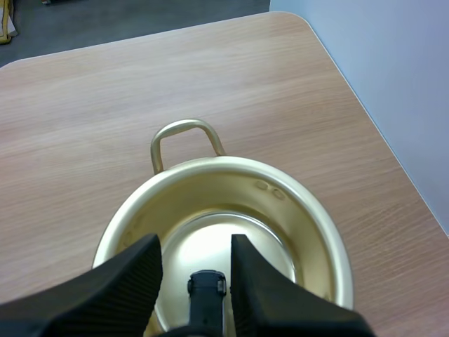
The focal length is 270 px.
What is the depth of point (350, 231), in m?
0.25
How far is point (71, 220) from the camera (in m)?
0.26
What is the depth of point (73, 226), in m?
0.26
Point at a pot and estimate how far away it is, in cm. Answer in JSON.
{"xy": [200, 201], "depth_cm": 23.3}
